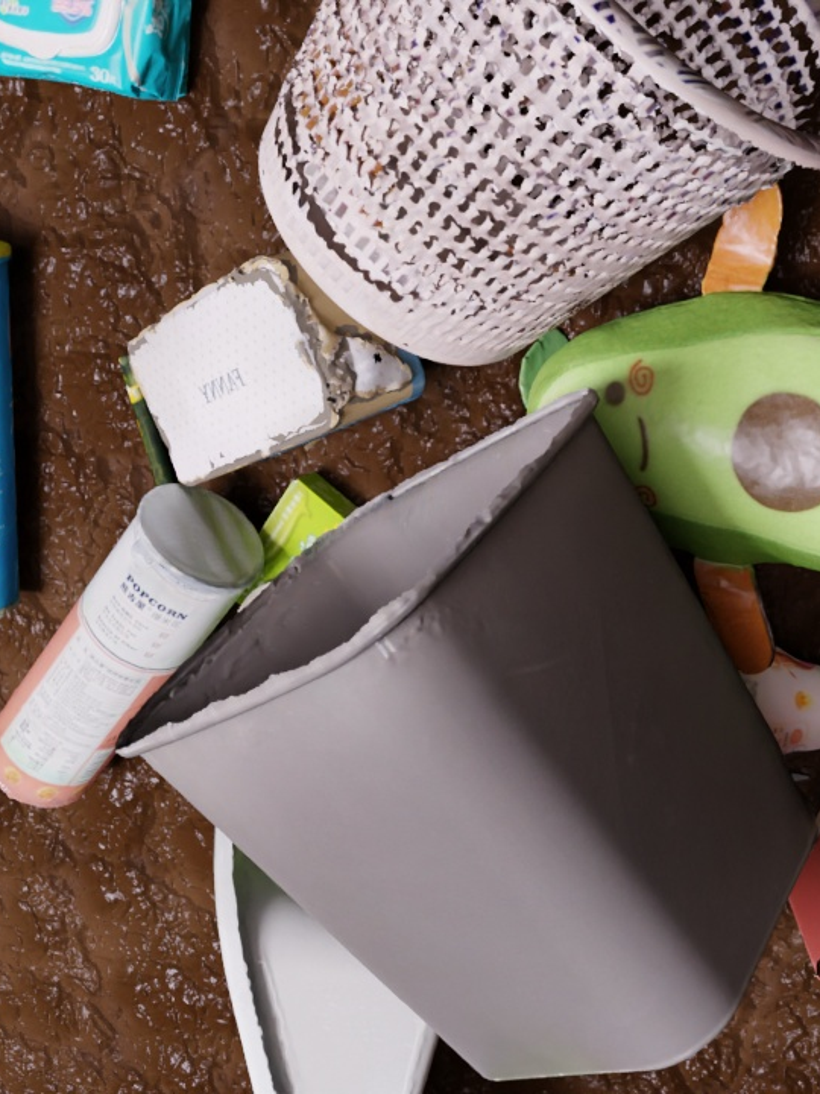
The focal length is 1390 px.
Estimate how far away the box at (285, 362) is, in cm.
68.4
